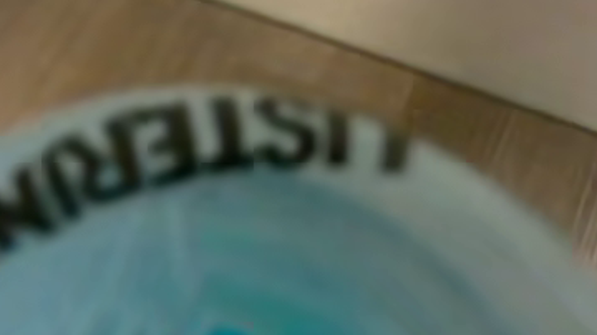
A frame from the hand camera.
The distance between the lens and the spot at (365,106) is 0.310 meters.
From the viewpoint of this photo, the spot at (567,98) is 0.290 meters away.
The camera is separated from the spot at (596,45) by 0.249 meters.
